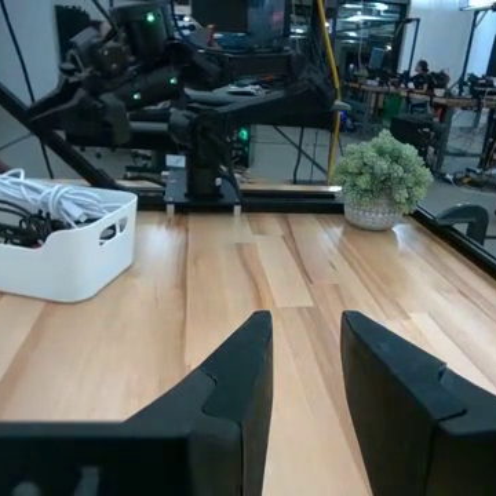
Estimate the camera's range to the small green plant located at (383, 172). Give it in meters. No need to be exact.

0.66 m

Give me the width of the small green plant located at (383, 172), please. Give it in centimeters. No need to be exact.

14 cm

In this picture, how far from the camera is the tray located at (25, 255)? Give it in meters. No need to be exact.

0.43 m

